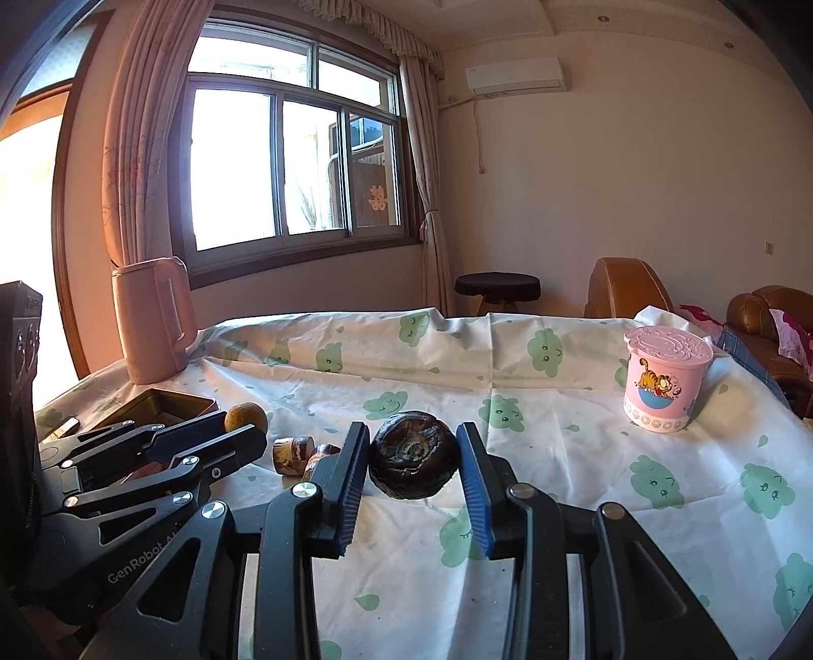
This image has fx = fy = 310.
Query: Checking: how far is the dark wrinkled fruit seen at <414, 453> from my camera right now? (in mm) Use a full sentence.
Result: The dark wrinkled fruit seen at <414, 453> has a depth from the camera of 108 mm.
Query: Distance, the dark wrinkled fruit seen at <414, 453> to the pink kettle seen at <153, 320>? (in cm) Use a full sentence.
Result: The distance separating the dark wrinkled fruit seen at <414, 453> and the pink kettle seen at <153, 320> is roughly 54.5 cm.
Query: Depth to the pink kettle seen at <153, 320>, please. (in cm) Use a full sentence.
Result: The depth of the pink kettle seen at <153, 320> is 40.4 cm.
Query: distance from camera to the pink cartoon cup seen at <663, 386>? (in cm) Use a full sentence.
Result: The pink cartoon cup seen at <663, 386> is at a depth of 21.4 cm.
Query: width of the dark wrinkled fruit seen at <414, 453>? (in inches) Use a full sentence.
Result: A grasp on the dark wrinkled fruit seen at <414, 453> requires a jaw opening of about 1.3 in.
